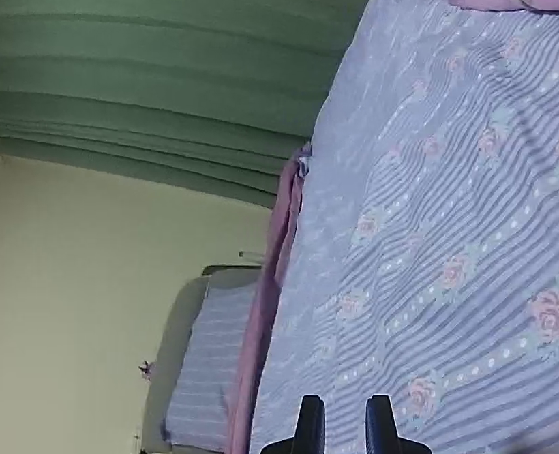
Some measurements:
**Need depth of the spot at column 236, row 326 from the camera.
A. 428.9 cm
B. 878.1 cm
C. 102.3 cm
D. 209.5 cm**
D

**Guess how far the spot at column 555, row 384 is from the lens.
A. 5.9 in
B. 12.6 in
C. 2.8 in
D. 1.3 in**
A

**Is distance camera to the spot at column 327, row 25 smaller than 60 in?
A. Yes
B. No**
B

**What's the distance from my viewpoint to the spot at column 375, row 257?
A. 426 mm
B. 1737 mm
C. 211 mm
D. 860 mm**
A

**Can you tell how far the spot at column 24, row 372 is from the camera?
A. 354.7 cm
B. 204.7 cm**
B

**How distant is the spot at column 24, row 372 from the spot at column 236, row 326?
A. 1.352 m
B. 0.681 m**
A

